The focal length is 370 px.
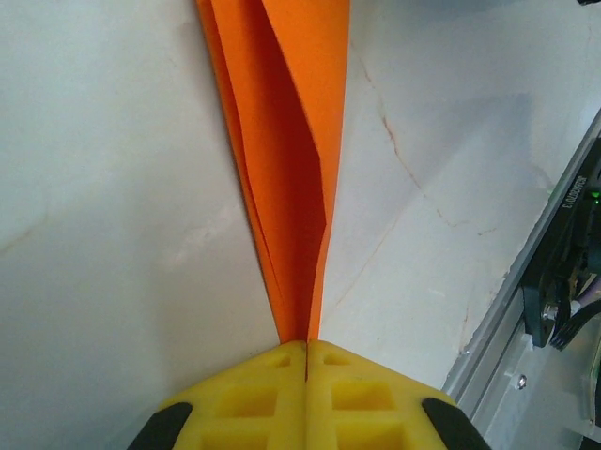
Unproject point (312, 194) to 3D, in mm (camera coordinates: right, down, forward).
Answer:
(2, -7, 82)

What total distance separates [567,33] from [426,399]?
0.809 feet

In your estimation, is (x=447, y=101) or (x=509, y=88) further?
(x=509, y=88)

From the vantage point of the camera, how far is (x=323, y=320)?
0.100 metres

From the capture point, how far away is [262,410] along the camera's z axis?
0.071 m

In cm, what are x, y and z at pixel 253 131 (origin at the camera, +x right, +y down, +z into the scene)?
(-0.9, -1.8, 7.1)

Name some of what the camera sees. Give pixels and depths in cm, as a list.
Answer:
- bright orange paper plane (286,169): 7.8 cm

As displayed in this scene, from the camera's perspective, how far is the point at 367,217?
0.350ft

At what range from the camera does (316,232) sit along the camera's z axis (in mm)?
85

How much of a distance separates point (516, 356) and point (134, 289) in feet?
0.865

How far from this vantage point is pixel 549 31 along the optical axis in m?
0.191

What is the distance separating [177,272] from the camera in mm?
69

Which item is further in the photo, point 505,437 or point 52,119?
point 505,437

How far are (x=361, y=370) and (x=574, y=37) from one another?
0.259m

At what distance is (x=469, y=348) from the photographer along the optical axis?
0.596 feet

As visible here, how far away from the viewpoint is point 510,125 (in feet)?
0.568

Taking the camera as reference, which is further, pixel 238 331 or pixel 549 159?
pixel 549 159

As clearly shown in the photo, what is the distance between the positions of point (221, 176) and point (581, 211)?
29.6cm
